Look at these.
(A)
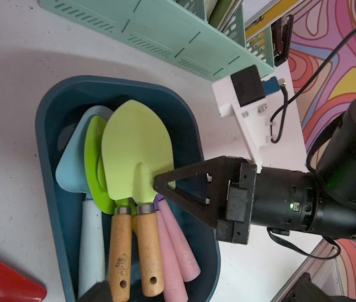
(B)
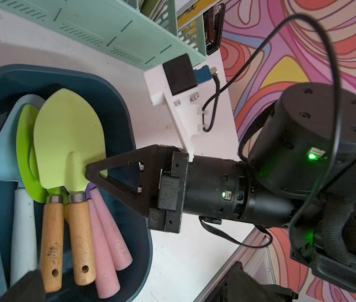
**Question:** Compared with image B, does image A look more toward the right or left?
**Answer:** left

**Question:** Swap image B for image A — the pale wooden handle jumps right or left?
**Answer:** right

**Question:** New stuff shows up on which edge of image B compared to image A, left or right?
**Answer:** right

